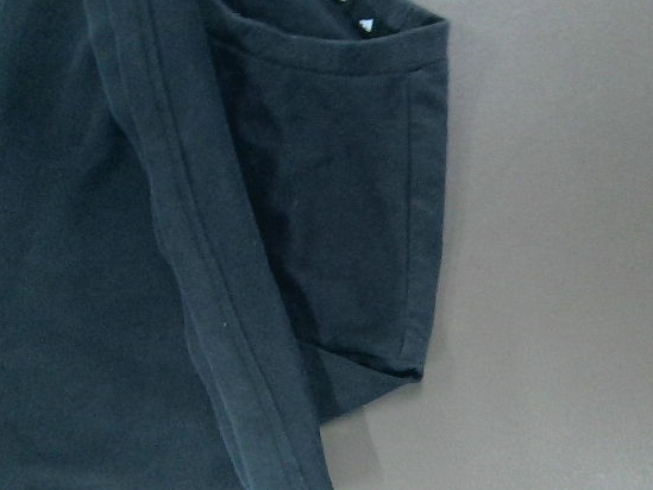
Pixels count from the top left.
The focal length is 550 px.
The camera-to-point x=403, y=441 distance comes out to twenty-five centimetres.
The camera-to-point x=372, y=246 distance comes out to twenty-four centimetres.
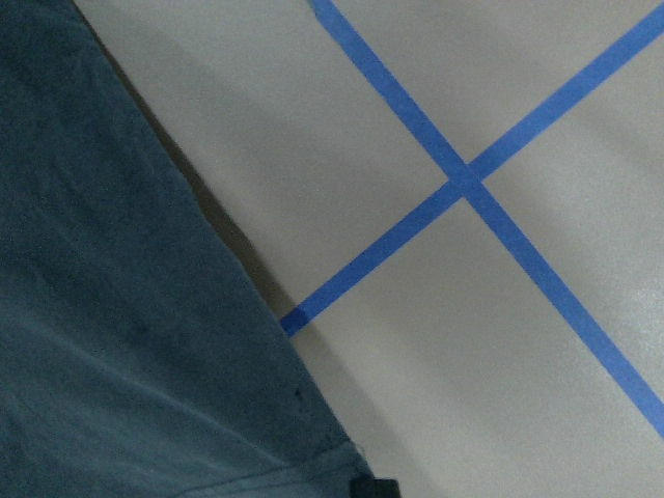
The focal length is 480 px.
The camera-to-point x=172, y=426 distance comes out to twenty-one centimetres.
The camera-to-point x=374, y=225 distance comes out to twenty-three centimetres.
